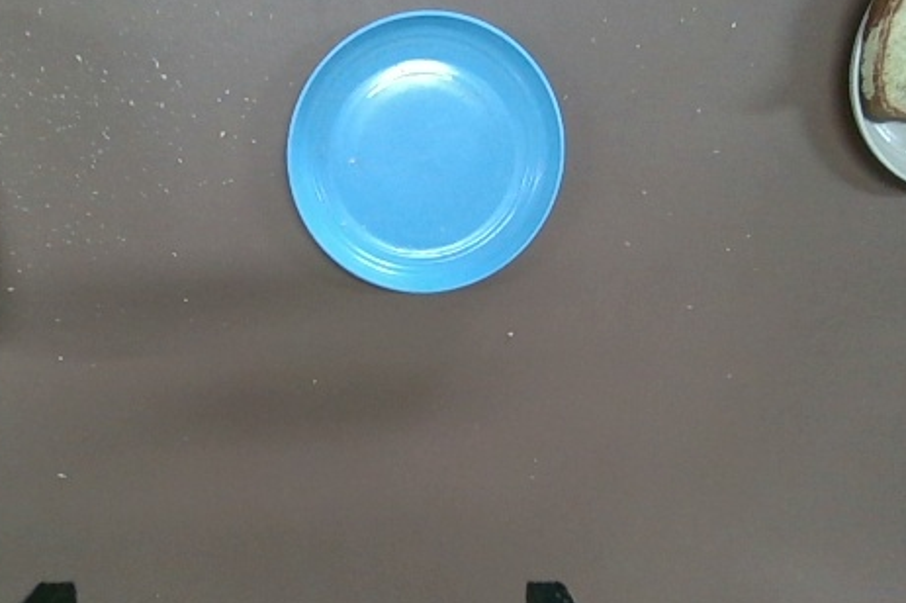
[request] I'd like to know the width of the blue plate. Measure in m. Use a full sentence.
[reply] Side to side, the width of the blue plate is about 0.196 metres.
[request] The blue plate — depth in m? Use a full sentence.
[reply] The camera sees the blue plate at a depth of 0.550 metres.
